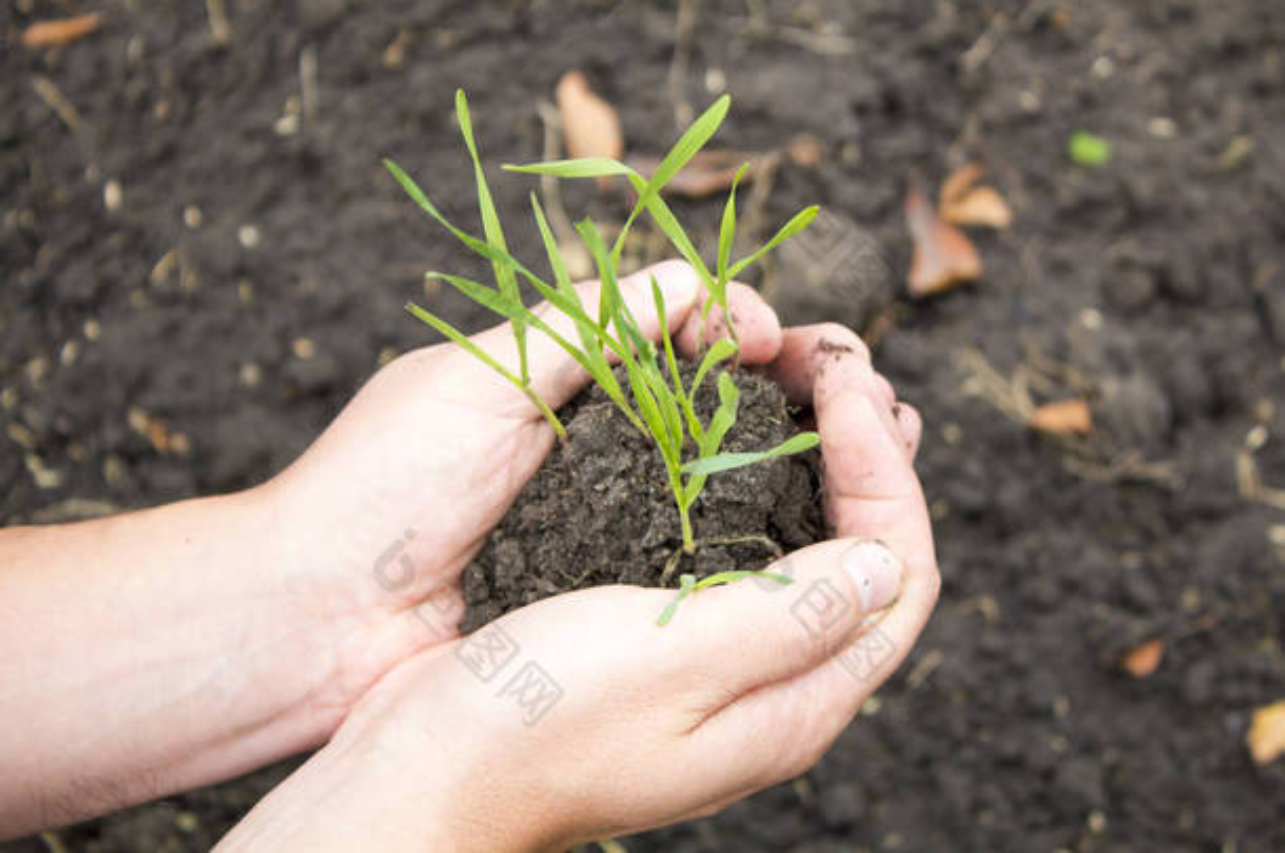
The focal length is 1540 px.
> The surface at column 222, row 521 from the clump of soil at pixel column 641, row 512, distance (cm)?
11.0 cm
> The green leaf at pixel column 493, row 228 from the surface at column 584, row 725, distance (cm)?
11.2 cm
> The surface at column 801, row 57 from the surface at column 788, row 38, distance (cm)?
0.9 cm
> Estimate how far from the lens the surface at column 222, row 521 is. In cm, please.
39.5 cm
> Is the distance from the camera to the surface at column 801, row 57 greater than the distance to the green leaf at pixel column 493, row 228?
yep
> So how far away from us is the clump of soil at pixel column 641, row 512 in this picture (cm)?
37.0 cm
